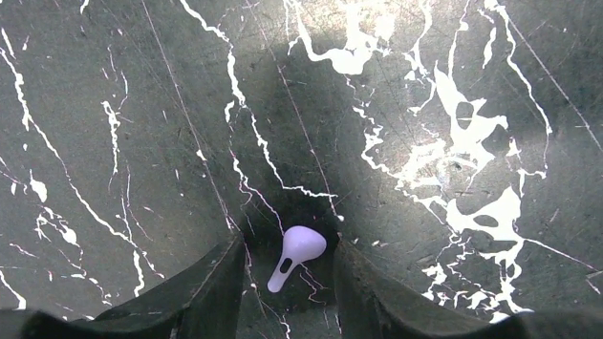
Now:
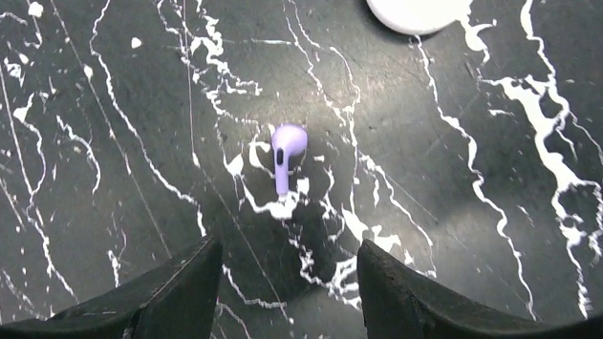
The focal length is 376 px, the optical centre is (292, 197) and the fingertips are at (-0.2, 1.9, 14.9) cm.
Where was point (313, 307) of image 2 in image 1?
[373, 202]
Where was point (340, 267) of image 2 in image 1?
[417, 154]
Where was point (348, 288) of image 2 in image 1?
[423, 183]
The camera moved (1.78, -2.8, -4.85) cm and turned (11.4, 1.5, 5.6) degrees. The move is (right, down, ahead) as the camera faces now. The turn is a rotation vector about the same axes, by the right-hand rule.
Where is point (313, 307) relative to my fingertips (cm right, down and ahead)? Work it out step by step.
Same point in image 1: (373, 202)
Lens distortion: small
Without the rotation = (373, 202) rotated by (-11.4, -1.5, -5.6) degrees = (368, 270)
Disparity in x = 368 − 313 = 55 px
Pixels from centre = 368 − 292 = 76 px
Depth = (focal length × move right − pixels from centre × move ahead) ÷ disparity = (376 × 1.78 − 76 × (-4.85)) ÷ 55 = (669.28 − (-368.6)) ÷ 55 = 1037.88 ÷ 55 = 18.9 cm
Right of the camera = (x − centre x) × depth ÷ focal length = (313 − 292) × 18.9 ÷ 376 = 1.1 cm
Down from the camera = (y − centre y) × depth ÷ focal length = (307 − 197) × 18.9 ÷ 376 = 5.5 cm
Offset = (right, down, depth) − fingertips = (1.1, 5.5, 18.9) − (-0.2, 1.9, 14.9) = (1.3, 3.6, 4.0) cm
Between the fingers? no
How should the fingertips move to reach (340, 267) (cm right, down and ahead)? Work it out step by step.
Same point in image 1: (417, 154)
Lens distortion: small
Without the rotation = (417, 154) rotated by (-11.4, -1.5, -5.6) degrees = (404, 218)
Disparity in x = 404 − 340 = 64 px
Pixels from centre = 404 − 292 = 112 px
Depth = (focal length × move right − pixels from centre × move ahead) ÷ disparity = (376 × 1.78 − 112 × (-4.85)) ÷ 64 = (669.28 − (-543.2)) ÷ 64 = 1212.48 ÷ 64 = 18.9 cm
Right of the camera = (x − centre x) × depth ÷ focal length = (340 − 292) × 18.9 ÷ 376 = 2.4 cm
Down from the camera = (y − centre y) × depth ÷ focal length = (267 − 197) × 18.9 ÷ 376 = 3.5 cm
Offset = (right, down, depth) − fingertips = (2.4, 3.5, 18.9) − (-0.2, 1.9, 14.9) = (2.6, 1.6, 4.0) cm
Between the fingers? no
